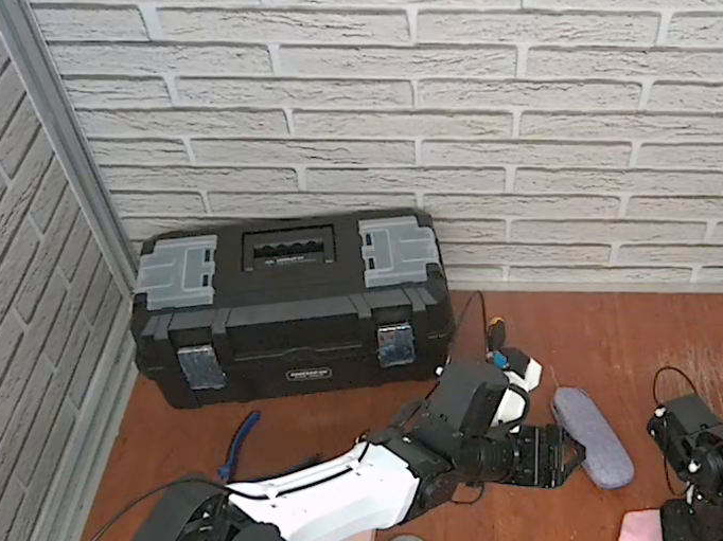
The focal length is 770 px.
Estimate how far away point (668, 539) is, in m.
0.825
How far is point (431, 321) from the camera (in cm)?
99.9
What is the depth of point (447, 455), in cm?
71.2
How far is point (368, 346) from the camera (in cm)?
100.8
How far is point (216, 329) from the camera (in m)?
0.955
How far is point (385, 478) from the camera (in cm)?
63.1
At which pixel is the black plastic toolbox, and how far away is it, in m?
(252, 314), 0.972 m
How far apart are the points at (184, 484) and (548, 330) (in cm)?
75.3
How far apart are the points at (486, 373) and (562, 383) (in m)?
0.393
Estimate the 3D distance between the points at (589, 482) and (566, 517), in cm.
5.7
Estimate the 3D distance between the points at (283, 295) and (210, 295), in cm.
9.1
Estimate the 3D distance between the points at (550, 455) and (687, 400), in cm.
15.0
